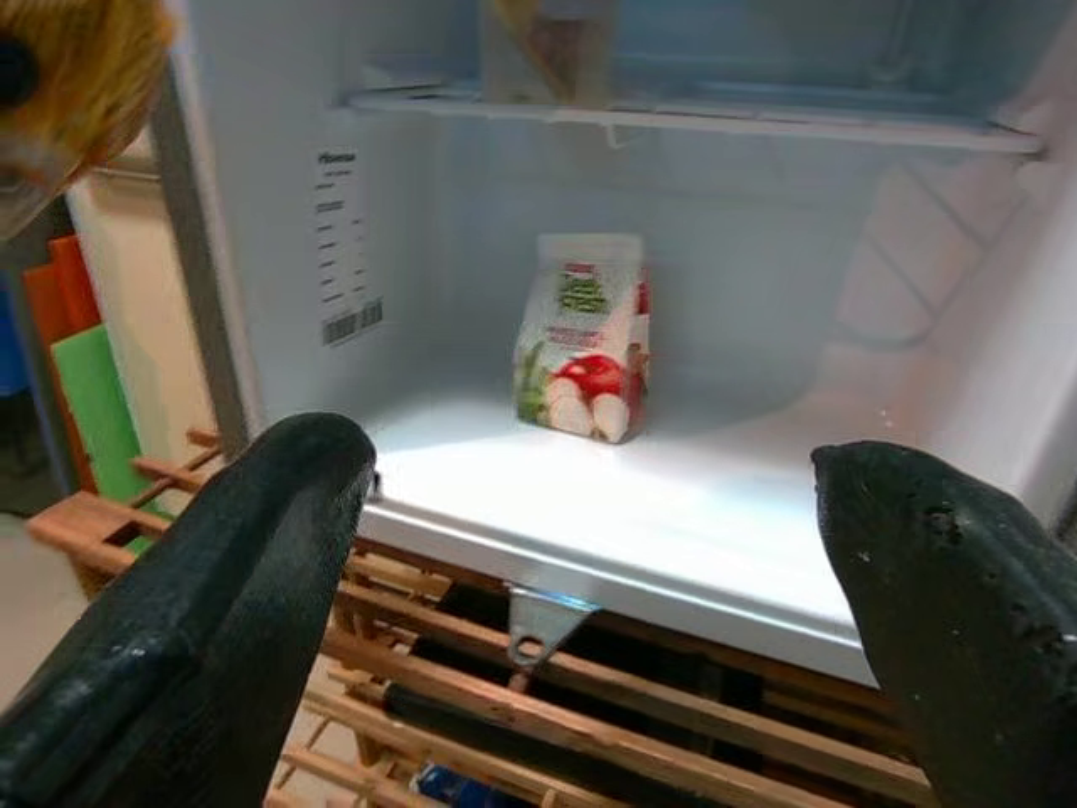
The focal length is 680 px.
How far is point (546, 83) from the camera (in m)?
0.36
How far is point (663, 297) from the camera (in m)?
0.44
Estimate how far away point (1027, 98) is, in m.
0.32
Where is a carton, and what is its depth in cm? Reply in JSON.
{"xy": [586, 337], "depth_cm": 39.5}
